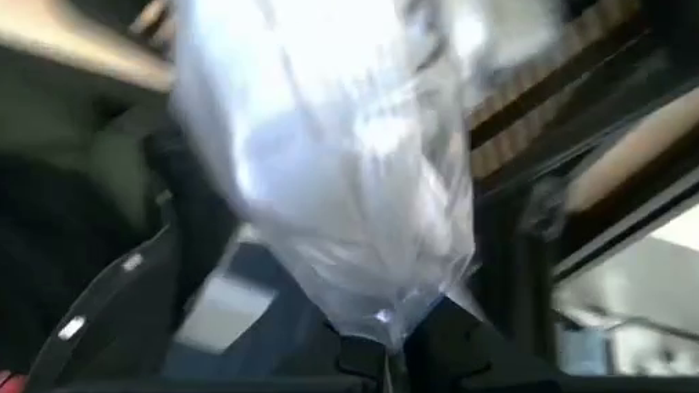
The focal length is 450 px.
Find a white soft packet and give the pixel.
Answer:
(327, 163)

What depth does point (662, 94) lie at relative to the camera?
0.136 m

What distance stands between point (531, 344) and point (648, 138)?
0.114 m

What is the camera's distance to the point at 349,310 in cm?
7.9

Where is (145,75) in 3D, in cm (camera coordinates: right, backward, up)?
(-10.6, -23.2, 6.3)

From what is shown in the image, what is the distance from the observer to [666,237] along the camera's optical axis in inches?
10.27

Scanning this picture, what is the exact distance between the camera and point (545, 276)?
0.203 m

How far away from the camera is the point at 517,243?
211 mm

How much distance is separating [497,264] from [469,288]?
0.057 feet

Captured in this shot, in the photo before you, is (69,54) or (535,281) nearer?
(535,281)

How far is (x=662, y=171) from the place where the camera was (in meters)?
0.226

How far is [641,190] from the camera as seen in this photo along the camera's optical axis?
0.785 feet

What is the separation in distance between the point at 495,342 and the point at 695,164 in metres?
0.212

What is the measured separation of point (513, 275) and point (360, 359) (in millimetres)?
160

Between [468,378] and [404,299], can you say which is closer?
[468,378]

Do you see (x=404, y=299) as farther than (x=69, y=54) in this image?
No

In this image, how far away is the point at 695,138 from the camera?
8.14 inches

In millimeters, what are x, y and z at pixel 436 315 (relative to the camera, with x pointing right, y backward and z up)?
(15, -77, -20)
